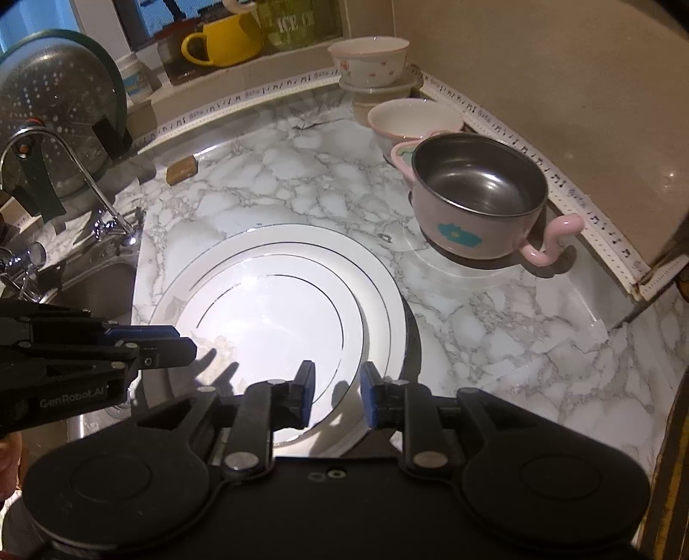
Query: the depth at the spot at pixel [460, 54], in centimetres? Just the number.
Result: 27.9
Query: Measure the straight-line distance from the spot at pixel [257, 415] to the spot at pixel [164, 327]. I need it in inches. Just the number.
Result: 5.7
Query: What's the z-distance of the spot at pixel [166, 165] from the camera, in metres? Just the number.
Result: 0.439
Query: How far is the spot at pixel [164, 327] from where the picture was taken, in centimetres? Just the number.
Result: 18.6
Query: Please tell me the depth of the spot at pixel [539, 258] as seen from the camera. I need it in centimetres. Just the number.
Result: 23.0
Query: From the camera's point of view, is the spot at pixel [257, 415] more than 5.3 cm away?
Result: yes
